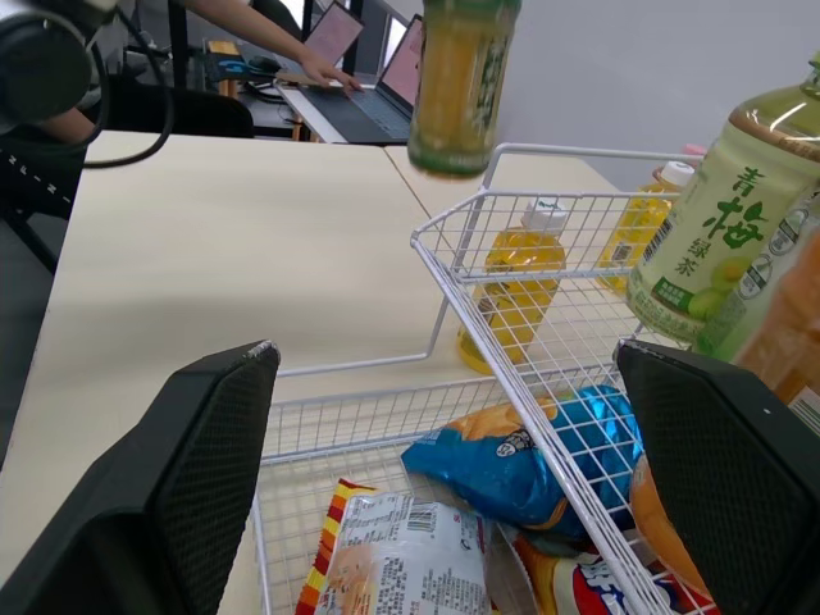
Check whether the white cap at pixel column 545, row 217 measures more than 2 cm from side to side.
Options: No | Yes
Yes
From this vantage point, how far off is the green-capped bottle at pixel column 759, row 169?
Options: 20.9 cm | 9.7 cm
20.9 cm
